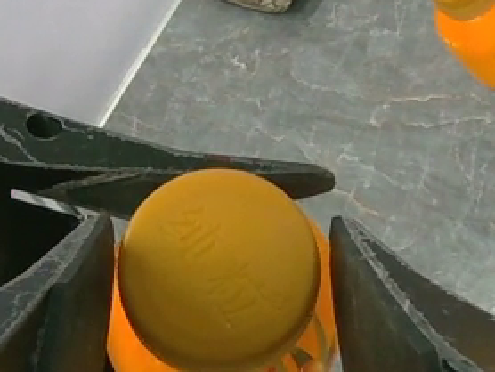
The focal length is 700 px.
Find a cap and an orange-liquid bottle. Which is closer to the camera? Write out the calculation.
Cap: pixel (218, 266), depth ≈ 13.3 cm
Orange-liquid bottle: pixel (494, 25), depth ≈ 43.4 cm
Compare the depths: 13.3 < 43.4
Closer to the camera: cap
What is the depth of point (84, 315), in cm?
11.6
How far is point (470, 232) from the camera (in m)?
0.483
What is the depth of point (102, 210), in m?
0.201
